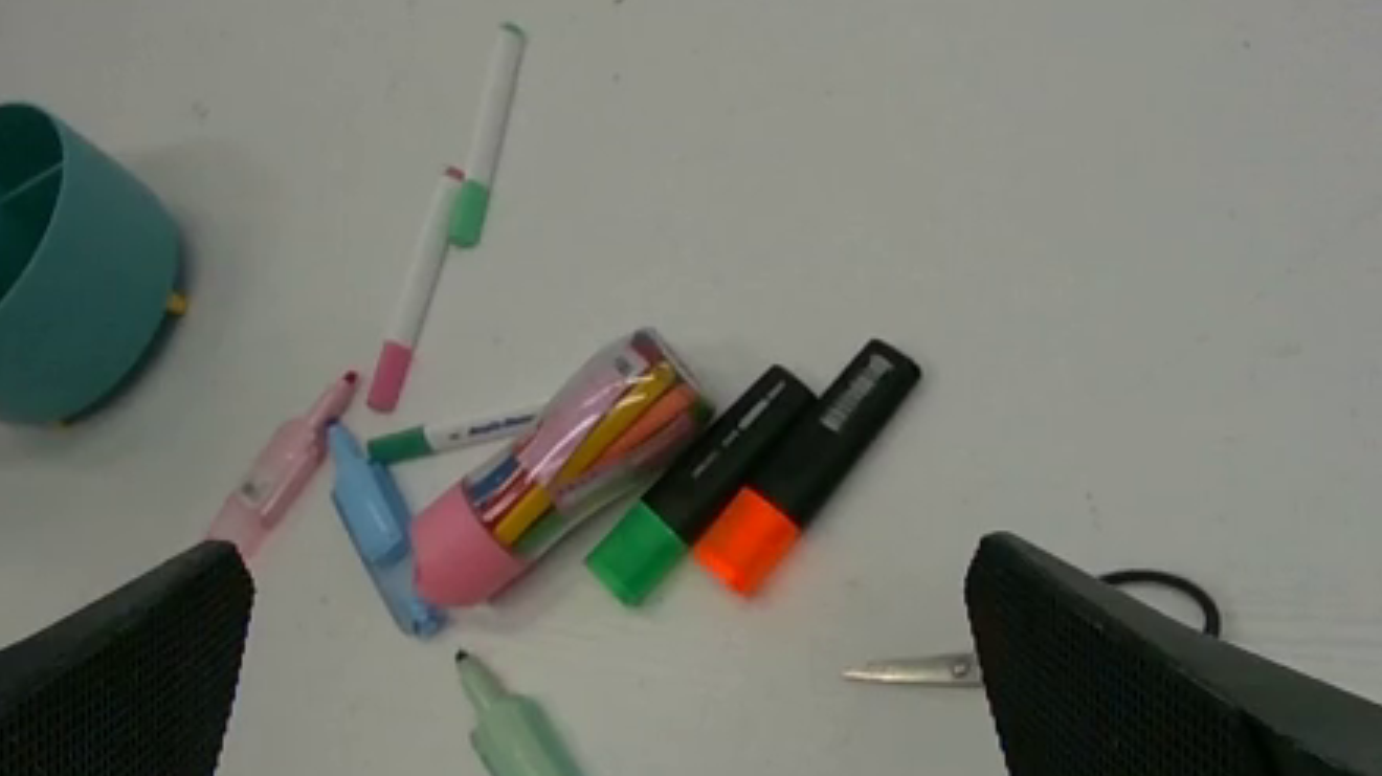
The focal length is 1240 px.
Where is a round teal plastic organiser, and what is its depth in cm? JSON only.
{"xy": [17, 262], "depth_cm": 58.6}
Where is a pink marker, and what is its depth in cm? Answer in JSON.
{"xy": [296, 444], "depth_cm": 55.2}
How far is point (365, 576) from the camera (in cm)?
52.0
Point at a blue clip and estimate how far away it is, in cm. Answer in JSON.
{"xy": [365, 497], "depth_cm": 51.9}
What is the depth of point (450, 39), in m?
0.637
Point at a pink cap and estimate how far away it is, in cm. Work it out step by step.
Position in the image: (463, 567)
Opposite edges: (419, 516), (488, 598)
Size in pixels = sqrt((488 - 419)**2 + (598 - 516)**2) = 107 px
True size ~ 4.0 cm
Distance = focal length * true size / size in pixels = 1240 * 4.0 / 107 = 46.4 cm
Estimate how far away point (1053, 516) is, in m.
0.410
